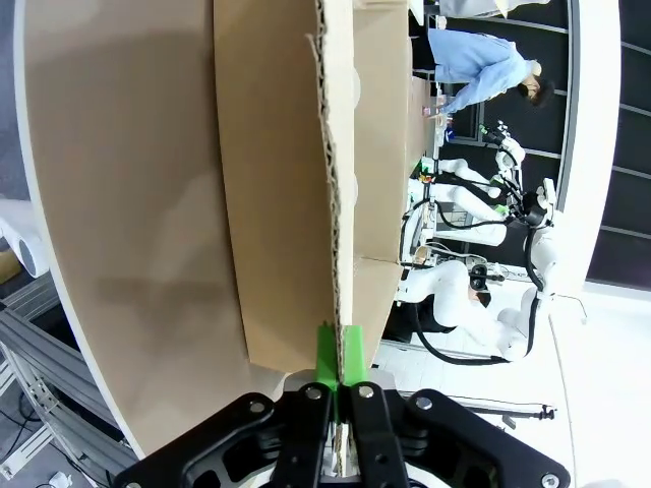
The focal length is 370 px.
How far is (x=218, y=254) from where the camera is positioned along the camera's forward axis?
27.1 cm

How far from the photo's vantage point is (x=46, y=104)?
12.0 centimetres

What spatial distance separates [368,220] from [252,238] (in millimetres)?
327

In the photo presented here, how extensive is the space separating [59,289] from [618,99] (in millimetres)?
5220

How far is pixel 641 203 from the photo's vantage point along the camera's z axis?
3.682 meters

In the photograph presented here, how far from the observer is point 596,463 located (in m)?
2.393

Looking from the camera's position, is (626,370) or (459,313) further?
(626,370)

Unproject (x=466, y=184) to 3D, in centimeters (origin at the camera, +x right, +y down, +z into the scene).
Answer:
(103.1, -47.5, 253.4)

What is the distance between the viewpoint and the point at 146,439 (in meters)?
0.206

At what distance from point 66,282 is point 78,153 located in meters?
0.062

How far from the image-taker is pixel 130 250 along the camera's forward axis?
188mm

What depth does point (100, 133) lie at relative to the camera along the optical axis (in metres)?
0.154

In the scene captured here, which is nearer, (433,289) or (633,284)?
(433,289)

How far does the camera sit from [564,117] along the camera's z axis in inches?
150.25

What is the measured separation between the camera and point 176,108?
203 millimetres

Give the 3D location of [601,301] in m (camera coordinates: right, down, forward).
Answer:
(4.060, 0.761, 4.310)

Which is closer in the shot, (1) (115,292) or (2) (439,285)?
(1) (115,292)

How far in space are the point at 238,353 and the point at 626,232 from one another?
562.1 centimetres

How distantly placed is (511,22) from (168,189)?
5013mm

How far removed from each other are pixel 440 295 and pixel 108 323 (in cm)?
110.8

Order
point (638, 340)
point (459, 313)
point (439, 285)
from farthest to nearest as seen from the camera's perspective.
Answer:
point (638, 340), point (439, 285), point (459, 313)

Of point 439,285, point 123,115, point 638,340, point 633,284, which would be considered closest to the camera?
point 123,115

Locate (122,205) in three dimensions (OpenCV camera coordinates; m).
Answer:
(-0.109, -0.024, 0.178)
